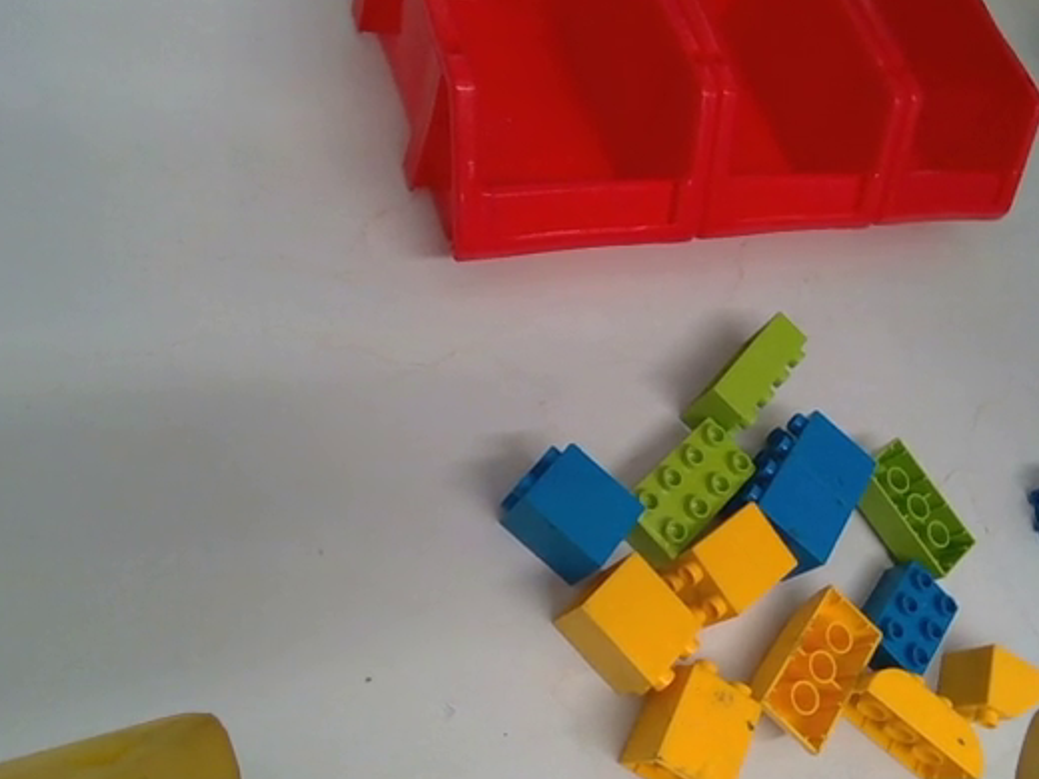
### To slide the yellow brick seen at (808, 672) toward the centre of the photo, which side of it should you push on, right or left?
right

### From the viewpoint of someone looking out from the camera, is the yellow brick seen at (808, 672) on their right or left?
right

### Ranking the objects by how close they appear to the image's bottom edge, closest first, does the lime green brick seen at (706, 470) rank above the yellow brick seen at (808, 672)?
no

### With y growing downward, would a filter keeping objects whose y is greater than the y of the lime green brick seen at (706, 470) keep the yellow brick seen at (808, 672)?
yes

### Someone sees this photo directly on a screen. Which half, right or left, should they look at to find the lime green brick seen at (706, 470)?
right

